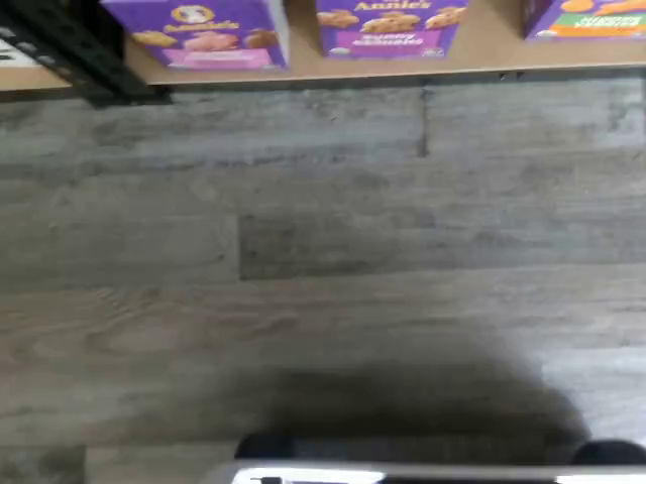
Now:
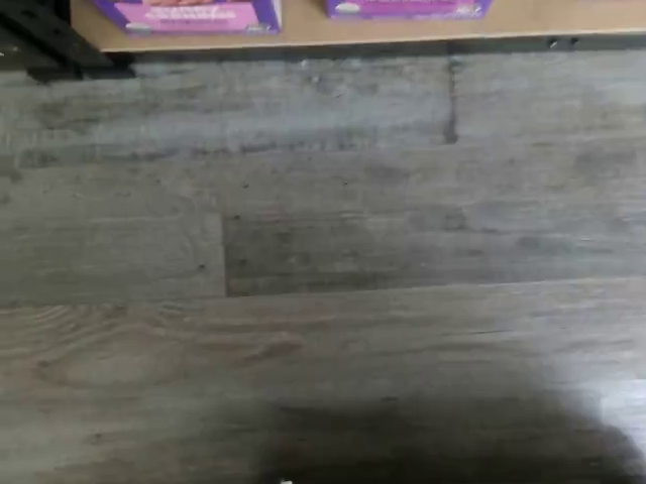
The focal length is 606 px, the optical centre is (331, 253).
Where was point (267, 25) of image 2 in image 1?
[278, 64]
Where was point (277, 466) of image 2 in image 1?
[279, 421]
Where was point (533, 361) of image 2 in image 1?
[489, 334]
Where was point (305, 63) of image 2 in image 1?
[307, 92]
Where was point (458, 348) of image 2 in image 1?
[428, 323]
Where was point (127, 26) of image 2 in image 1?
[170, 65]
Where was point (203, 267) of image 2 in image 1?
[222, 257]
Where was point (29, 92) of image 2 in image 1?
[89, 115]
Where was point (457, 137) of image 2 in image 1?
[428, 152]
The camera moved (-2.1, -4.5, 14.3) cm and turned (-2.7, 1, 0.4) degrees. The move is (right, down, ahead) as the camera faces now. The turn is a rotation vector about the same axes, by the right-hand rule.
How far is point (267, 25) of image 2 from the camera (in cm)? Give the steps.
In image 1: (278, 64)
Lens distortion: small
With the camera's turn undone = (278, 64) rotated by (2.7, -1, -0.4) degrees = (265, 32)
Shift in y = 32 − 25 = 7 px, too small to triangulate
Depth by eye ≈ 52.3 cm
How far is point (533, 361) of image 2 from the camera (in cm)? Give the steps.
In image 1: (489, 334)
Lens distortion: small
With the camera's turn undone = (489, 334) rotated by (2.7, -1, -0.4) degrees = (477, 304)
Shift in y = 304 − 361 = -57 px
Pixels from centre = 304 − 253 = 51 px
Depth = (focal length × move down − pixels from centre × move ahead) ÷ shift = (606 × (-4.5) − 51 × 14.3) ÷ (-57) = (-2727 − 729.3) ÷ (-57) = -3456.3 ÷ (-57) = 60.6 cm
